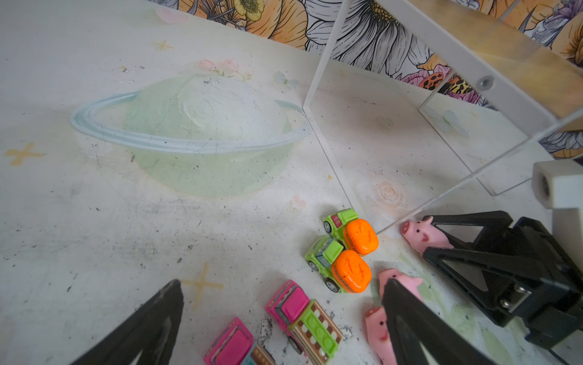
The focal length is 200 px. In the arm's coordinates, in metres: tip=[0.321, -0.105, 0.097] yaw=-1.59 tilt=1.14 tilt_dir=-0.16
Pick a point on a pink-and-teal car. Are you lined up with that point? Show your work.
Pink-and-teal car: pixel (233, 349)
Where the gripper would land if lowered straight down: (251, 315)
Gap right in the picture ≈ -0.014 m
Gap up in the picture ≈ -0.019 m
Picture right, in the arm's axes = (cos(yaw), sin(yaw)) = (cos(-1.59), sin(-1.59)) = (-0.019, -1.000)
Picture up, in the arm's axes = (-sin(yaw), cos(yaw)) = (1.000, -0.019)
Move = gap right × picture right + gap up × picture up = -0.014 × (-0.019, -1.000) + (-0.019) × (1.000, -0.019) = (-0.019, 0.014) m
New position = tip + move = (0.321, -0.105) + (-0.019, 0.014) = (0.302, -0.091) m
Distance to move = √((-0.019)² + 0.014²) = 0.024 m
Lined up (within 0.02 m)? 0.024 ≥ 0.02, so no
